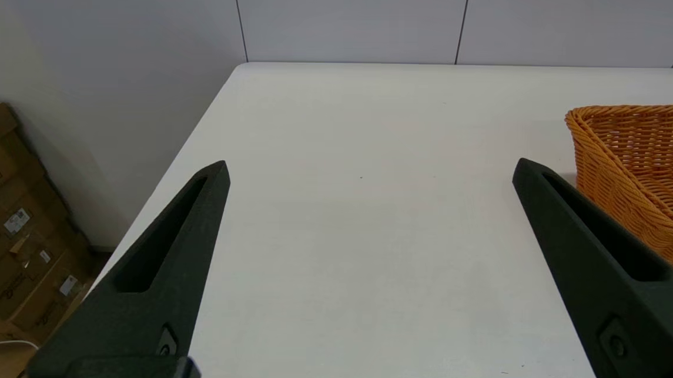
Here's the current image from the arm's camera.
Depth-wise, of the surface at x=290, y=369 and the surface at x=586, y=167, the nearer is the surface at x=290, y=369.
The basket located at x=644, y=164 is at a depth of 16 in.
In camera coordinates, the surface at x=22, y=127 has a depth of 35 in.
